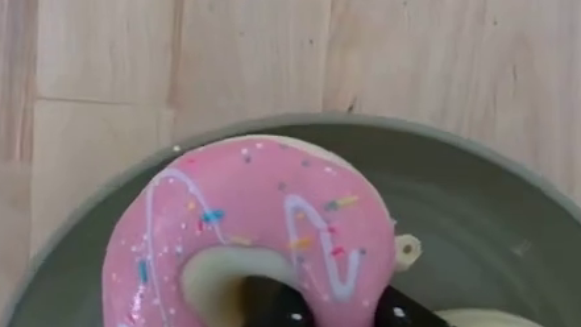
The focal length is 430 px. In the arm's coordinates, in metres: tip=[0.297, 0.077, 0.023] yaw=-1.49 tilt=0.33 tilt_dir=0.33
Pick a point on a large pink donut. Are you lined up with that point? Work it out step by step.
Large pink donut: at (252, 193)
Where the gripper would land: (331, 288)
Offset right in the picture ≈ -0.017 m
Offset up in the picture ≈ 0.023 m
Picture right, in the arm's axes = (cos(yaw), sin(yaw)) = (cos(-1.49), sin(-1.49)) = (0.081, -0.997)
Picture up, in the arm's axes = (-sin(yaw), cos(yaw)) = (0.997, 0.081)
Move = offset right × picture right + offset up × picture up = -0.017 × (0.081, -0.997) + 0.023 × (0.997, 0.081) = (0.022, 0.019) m
New position = tip + move = (0.297, 0.077) + (0.022, 0.019) = (0.319, 0.096) m
Length of the move = √(0.022² + 0.019²) = 0.029 m
Lined up (within 0.02 m)? 0.029 ≥ 0.02, so no
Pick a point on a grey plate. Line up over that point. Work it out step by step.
Grey plate: at (521, 257)
Where the gripper would land: (331, 288)
Offset right in the picture ≈ 0.058 m
Offset up in the picture ≈ 0.004 m
Picture right, in the arm's axes = (cos(yaw), sin(yaw)) = (cos(-1.49), sin(-1.49)) = (0.081, -0.997)
Picture up, in the arm's axes = (-sin(yaw), cos(yaw)) = (0.997, 0.081)
Move = offset right × picture right + offset up × picture up = 0.058 × (0.081, -0.997) + 0.004 × (0.997, 0.081) = (0.009, -0.058) m
New position = tip + move = (0.297, 0.077) + (0.009, -0.058) = (0.306, 0.019) m
Length of the move = √(0.009² + (-0.058)²) = 0.059 m
Lined up to begin with (within 0.02 m)? 0.059 ≥ 0.02, so no
